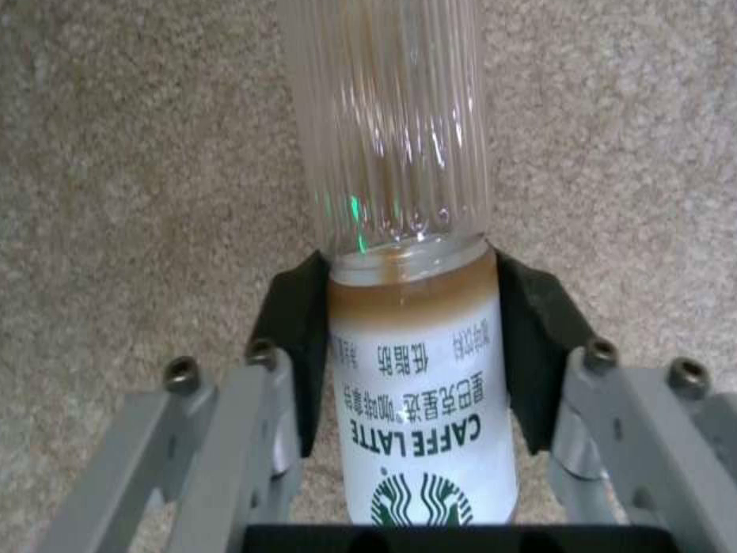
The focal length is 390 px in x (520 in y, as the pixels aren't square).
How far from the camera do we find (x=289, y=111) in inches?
4.81

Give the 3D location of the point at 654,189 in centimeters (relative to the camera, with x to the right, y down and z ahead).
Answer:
(10.1, -2.3, 13.3)

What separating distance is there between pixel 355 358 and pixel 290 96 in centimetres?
6.7

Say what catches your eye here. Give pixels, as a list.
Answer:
- clear bottle (404, 148)

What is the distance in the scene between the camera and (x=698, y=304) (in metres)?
0.139

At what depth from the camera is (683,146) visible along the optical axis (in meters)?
0.132

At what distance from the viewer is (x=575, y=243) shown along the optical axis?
134 millimetres

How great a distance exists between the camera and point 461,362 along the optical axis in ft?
0.301

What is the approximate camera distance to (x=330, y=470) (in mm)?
142

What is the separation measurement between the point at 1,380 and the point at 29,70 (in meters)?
0.078

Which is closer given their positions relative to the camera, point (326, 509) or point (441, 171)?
point (441, 171)

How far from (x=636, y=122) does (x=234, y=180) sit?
0.137 meters

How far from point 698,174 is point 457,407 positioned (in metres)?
0.116

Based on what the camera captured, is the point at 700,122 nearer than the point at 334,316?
No

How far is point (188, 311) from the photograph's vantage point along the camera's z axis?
0.131 metres

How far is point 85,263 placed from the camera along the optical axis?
0.127 meters

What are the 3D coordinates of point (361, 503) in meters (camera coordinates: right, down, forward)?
(-0.002, 0.045, 0.101)

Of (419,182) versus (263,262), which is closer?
(419,182)
